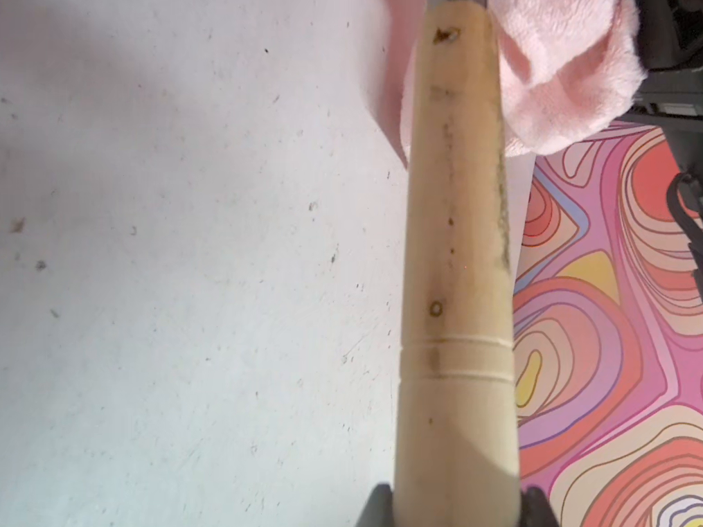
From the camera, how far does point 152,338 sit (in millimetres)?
146

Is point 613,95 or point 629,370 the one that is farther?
point 629,370

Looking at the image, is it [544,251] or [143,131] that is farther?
[544,251]

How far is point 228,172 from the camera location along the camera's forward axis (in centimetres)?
15.9

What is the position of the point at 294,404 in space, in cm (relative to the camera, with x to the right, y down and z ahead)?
(-2.3, 5.7, 21.4)

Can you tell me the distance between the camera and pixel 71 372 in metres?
0.128

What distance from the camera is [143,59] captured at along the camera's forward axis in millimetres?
128

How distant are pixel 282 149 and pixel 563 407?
2.339ft

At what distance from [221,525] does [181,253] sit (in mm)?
99

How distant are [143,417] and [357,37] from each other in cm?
16.2

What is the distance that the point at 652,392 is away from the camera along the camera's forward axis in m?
0.667

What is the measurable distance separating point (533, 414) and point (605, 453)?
124 millimetres

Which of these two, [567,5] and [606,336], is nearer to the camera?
[567,5]

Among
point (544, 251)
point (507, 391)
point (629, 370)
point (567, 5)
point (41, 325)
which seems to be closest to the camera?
point (507, 391)

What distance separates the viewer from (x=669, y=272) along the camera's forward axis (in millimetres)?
691

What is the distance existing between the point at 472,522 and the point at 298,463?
0.555 ft

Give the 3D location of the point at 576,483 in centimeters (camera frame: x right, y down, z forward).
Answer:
(35.8, 32.8, 69.3)

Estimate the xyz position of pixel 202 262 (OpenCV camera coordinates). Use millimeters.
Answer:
(-44, -1, 156)

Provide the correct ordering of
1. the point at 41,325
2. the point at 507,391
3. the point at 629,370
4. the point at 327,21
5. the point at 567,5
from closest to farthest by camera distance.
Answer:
the point at 507,391
the point at 41,325
the point at 567,5
the point at 327,21
the point at 629,370

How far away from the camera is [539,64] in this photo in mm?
162

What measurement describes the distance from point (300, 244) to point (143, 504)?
9.5 cm

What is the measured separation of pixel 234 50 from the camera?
0.499 ft

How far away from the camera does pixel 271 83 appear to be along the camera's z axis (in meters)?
0.168
